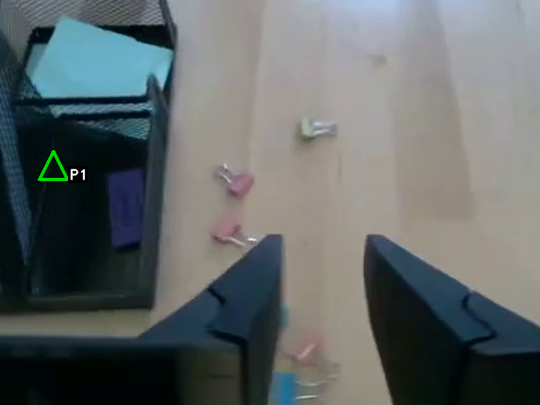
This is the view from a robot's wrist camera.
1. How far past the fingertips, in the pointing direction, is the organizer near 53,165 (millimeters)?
129 millimeters
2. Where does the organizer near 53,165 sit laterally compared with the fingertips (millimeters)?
left by 138 millimeters
